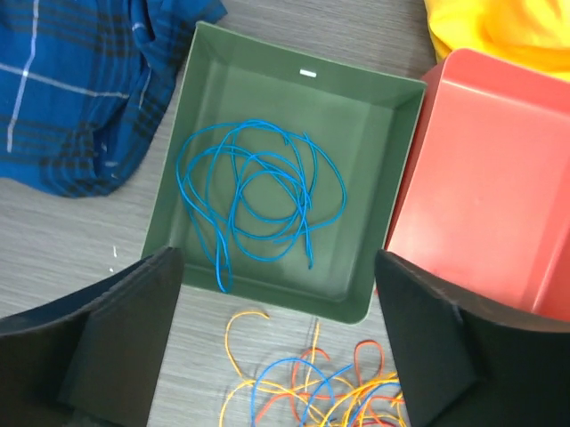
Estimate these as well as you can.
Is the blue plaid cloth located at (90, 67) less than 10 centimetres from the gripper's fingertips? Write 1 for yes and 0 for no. 0
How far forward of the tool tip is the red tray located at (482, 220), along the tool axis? Roughly 12.2 centimetres.
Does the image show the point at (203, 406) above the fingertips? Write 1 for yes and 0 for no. 0.
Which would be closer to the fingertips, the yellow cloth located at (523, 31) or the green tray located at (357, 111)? Looks like the green tray.
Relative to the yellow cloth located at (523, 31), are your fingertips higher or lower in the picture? In the picture, the fingertips appear lower than the yellow cloth located at (523, 31).
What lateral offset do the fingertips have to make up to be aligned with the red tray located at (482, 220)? For the red tray located at (482, 220): 18.9 centimetres to the right.
